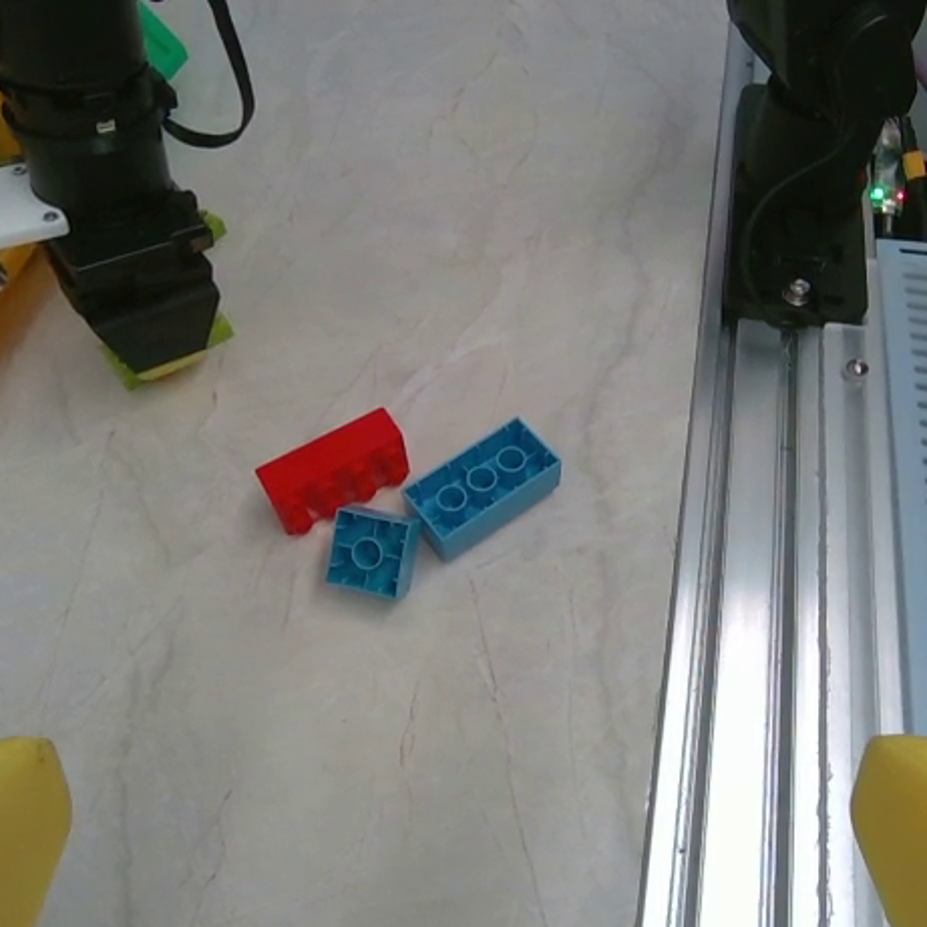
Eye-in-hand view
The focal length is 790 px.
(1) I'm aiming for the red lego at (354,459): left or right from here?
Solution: I'd say left.
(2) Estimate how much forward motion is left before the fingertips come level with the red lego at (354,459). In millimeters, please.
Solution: Approx. 241 mm.
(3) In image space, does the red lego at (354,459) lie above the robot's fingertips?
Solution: Yes.
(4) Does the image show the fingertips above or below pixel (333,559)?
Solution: In the image, the fingertips are below pixel (333,559).
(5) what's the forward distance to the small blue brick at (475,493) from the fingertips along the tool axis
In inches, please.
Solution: 9.2 in ahead.
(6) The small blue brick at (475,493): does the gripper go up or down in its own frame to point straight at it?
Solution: It's down in the gripper's frame.
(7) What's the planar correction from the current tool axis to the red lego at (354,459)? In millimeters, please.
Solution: It's 42 mm to the left and 68 mm down in the gripper's frame.
